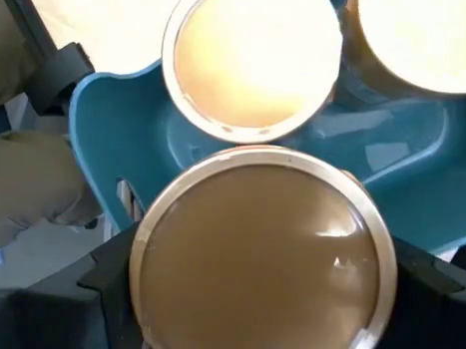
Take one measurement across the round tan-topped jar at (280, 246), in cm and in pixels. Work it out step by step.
Actual span ≈ 5.9 cm
Endpoints: (132, 246), (393, 246)
Span in pixels = 393 - 132 = 261 px
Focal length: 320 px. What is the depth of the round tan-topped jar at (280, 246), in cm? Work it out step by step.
Depth = focal length * actual span / span in pixels = 320 * 5.9 / 261 = 7.2 cm
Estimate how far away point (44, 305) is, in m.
0.04
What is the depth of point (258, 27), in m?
0.10
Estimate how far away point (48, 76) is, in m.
0.24
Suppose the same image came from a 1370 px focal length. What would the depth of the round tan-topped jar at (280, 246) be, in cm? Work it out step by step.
Depth = focal length * actual span / span in pixels = 1370 * 5.9 / 261 = 31.0 cm
